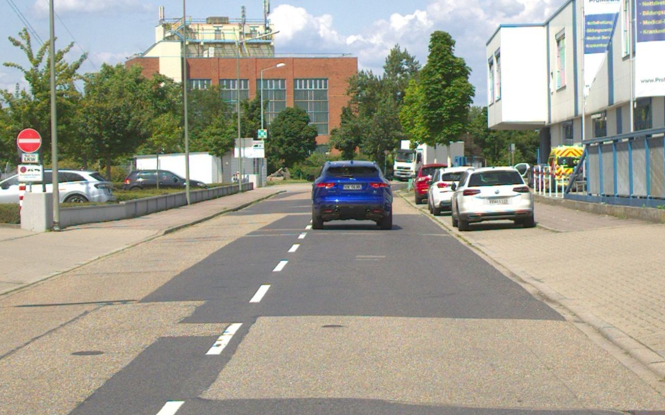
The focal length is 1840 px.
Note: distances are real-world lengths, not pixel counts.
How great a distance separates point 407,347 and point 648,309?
4.49 metres

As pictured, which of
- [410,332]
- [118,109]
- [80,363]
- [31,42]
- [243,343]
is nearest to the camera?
[80,363]

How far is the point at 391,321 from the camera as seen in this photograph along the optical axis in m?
18.9

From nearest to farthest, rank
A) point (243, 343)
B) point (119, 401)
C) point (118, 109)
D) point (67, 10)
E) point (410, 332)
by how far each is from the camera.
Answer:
point (119, 401), point (243, 343), point (410, 332), point (67, 10), point (118, 109)

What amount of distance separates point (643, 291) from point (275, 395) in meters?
10.4

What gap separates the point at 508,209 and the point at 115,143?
2493cm

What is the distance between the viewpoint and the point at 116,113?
6439 centimetres

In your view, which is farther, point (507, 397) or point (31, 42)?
point (31, 42)

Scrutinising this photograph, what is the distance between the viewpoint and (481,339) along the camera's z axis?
1733 cm

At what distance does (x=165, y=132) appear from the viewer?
66.1 metres

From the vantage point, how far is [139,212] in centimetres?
5438

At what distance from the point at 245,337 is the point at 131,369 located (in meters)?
2.75

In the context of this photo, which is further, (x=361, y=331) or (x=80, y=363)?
(x=361, y=331)

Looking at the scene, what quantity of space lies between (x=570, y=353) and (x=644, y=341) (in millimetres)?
1159

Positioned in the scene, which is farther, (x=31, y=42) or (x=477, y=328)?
(x=31, y=42)

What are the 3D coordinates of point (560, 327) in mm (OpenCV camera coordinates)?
(2330, 1222, 18772)

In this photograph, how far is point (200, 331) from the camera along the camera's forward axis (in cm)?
1829

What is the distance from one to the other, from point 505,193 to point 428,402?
1219 inches

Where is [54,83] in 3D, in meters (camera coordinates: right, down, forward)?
(-8.00, -3.54, 53.04)

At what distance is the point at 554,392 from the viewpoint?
44.1 ft

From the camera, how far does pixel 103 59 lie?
5262cm

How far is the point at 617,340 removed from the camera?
17.4 m

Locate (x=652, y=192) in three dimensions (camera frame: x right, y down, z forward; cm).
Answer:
(761, -35, 4356)
